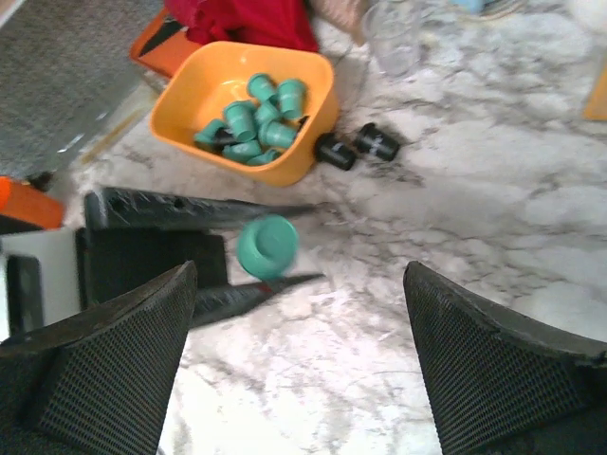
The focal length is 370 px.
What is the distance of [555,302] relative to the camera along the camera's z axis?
307mm

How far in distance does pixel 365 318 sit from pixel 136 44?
65.8 centimetres

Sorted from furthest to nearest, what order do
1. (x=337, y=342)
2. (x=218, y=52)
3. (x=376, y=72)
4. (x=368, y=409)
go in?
1. (x=218, y=52)
2. (x=376, y=72)
3. (x=337, y=342)
4. (x=368, y=409)

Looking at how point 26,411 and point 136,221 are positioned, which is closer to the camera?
point 26,411

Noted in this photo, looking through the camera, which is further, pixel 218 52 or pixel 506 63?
pixel 218 52

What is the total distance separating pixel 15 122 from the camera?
0.62 m

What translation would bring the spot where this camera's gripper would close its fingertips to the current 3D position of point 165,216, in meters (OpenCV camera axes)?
(-0.071, -0.025, 0.056)

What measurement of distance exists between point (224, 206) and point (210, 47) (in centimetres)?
38.6

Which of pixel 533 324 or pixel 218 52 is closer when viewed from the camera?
pixel 533 324

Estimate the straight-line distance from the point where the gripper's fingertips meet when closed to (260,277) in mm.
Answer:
68

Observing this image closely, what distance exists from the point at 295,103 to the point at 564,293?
1.144 feet

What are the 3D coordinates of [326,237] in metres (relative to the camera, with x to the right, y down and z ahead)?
(0.023, 0.008, 0.407)

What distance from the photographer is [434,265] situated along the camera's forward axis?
0.35 meters

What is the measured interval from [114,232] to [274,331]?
225mm

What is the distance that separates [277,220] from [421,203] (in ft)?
0.73

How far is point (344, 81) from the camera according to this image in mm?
483

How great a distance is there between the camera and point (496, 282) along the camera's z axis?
0.33 m

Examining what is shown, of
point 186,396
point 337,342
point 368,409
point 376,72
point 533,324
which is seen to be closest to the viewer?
point 533,324

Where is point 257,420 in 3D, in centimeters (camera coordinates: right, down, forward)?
(-4.7, 18.6, 36.0)

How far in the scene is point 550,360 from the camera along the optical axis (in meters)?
0.06

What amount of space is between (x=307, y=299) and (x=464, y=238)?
0.17m

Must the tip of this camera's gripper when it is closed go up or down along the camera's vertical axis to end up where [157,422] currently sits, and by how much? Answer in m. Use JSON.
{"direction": "down", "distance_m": 0.041}

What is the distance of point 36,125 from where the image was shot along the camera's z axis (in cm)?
63.8

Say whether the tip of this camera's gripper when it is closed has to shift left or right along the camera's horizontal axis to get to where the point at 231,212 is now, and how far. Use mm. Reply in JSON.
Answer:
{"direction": "left", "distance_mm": 37}

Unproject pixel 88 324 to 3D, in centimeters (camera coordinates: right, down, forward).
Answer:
(-5.1, 2.2, 8.7)

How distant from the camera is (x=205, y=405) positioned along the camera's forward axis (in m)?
0.39

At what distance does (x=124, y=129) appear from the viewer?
0.62 meters
